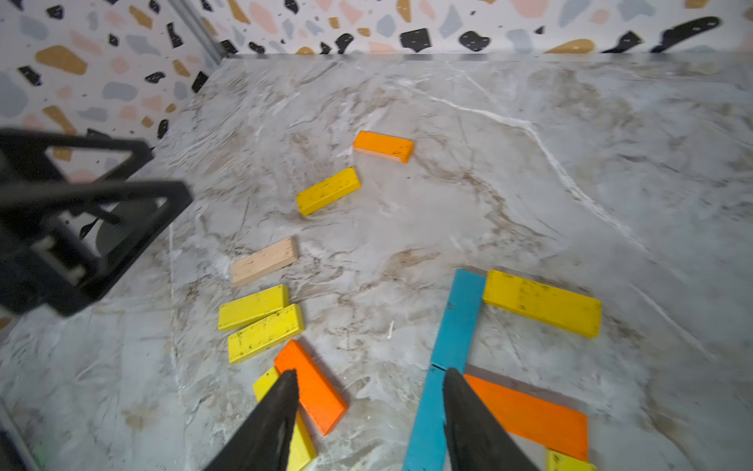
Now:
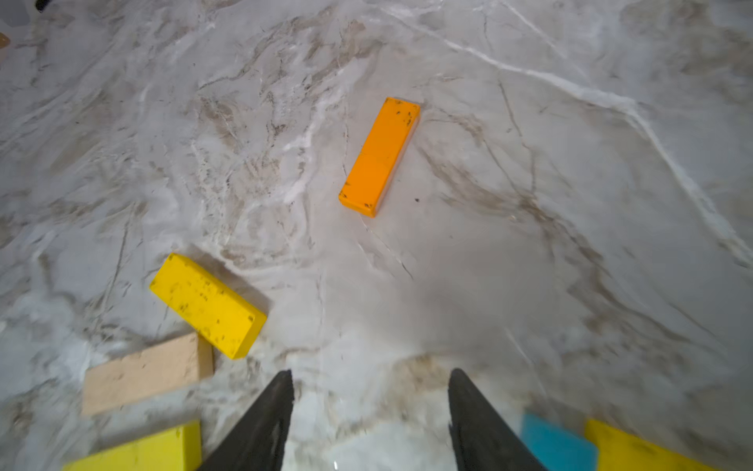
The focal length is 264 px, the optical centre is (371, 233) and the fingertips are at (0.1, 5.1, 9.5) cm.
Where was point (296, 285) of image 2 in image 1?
[341, 222]
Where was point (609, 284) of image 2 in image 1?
[506, 212]
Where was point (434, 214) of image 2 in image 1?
[417, 184]
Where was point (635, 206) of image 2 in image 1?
[524, 174]
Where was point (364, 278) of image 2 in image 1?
[378, 217]
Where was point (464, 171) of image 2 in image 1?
[435, 162]
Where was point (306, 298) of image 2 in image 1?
[346, 227]
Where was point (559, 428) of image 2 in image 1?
[468, 271]
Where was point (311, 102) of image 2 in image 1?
[353, 132]
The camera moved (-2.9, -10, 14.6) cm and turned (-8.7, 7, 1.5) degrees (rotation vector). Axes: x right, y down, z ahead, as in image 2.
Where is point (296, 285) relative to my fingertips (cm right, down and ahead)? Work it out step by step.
Same point in image 1: (341, 222)
Lens distortion: small
With the camera's turn undone = (341, 222) rotated by (8.7, -7, -1.5) degrees = (306, 182)
Disparity in y = 182 − 285 = -103 px
Pixels from centre = 182 − 233 = -51 px
Depth = (focal length × move down − pixels from centre × move ahead) ÷ disparity = (264 × (-10) − (-51) × 14.6) ÷ (-103) = (-2640 − (-744.6)) ÷ (-103) = -1895.4 ÷ (-103) = 18.4 cm
Right of the camera ≈ -5.2 cm
Down from the camera ≈ 3.3 cm
Offset = (right, down, depth) − fingertips = (-5.2, 3.3, 18.4) − (0.1, 5.1, 9.5) = (-5.3, -1.8, 8.9) cm
Would the fingertips close on that exact spot? no
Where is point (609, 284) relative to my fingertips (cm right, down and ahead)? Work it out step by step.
Same point in image 1: (506, 212)
Lens distortion: small
With the camera's turn undone = (506, 212) rotated by (8.7, -7, -1.5) degrees = (469, 170)
Disparity in x = 469 − 609 = -140 px
Pixels from centre = 469 − 371 = 98 px
Depth = (focal length × move right − pixels from centre × move ahead) ÷ disparity = (264 × (-2.9) − 98 × 14.6) ÷ (-140) = (-765.6 − 1430.8) ÷ (-140) = -2196.4 ÷ (-140) = 15.7 cm
Right of the camera ≈ 14.2 cm
Down from the camera ≈ 2.8 cm
Offset = (right, down, depth) − fingertips = (14.2, 2.8, 15.7) − (0.1, 5.1, 9.5) = (14.1, -2.3, 6.2) cm
Would the fingertips close on that exact spot? no
